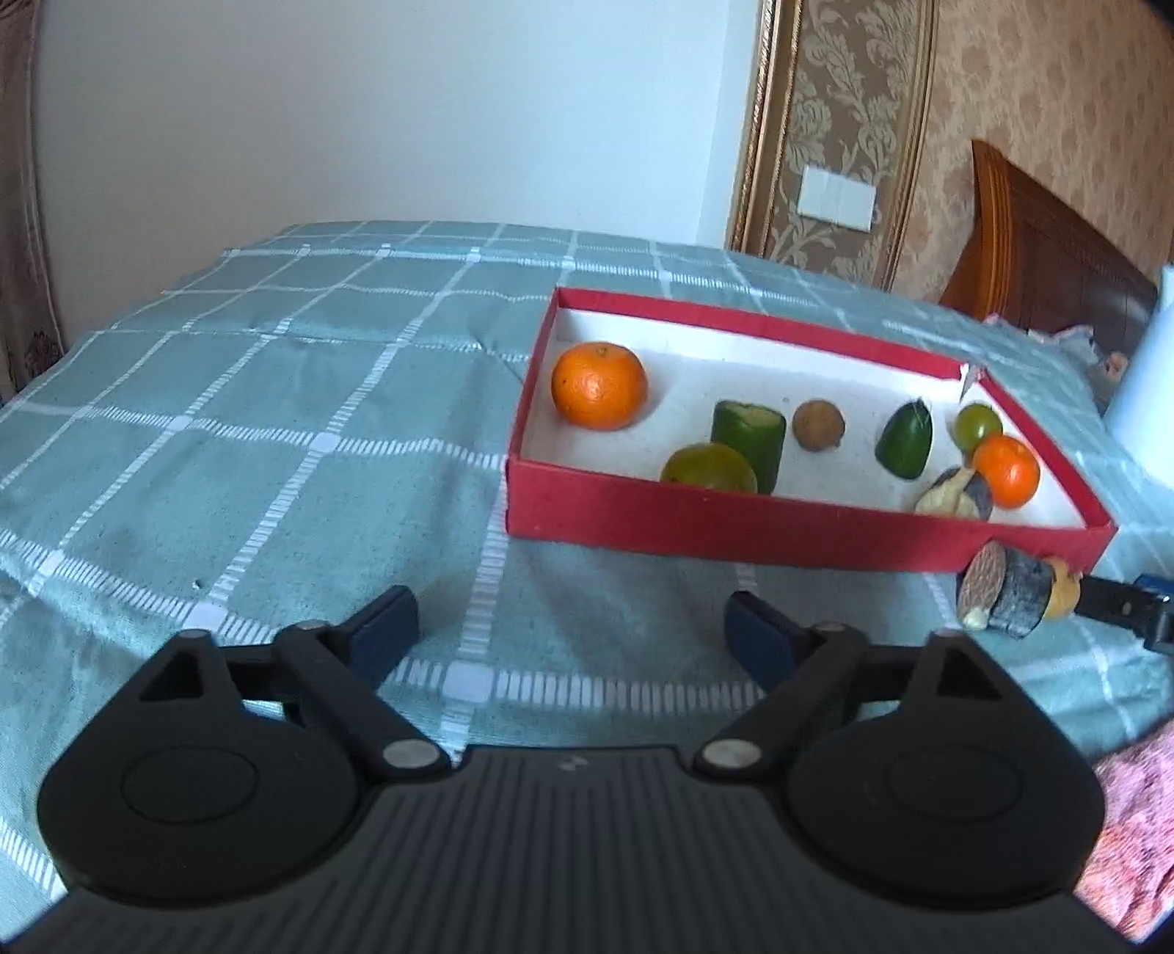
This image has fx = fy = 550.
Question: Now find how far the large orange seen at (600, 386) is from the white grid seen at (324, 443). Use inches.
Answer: Approximately 4.9 in.

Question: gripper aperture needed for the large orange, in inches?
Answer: Approximately 1.7 in.

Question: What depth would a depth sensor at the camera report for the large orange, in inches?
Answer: Approximately 9.2 in.

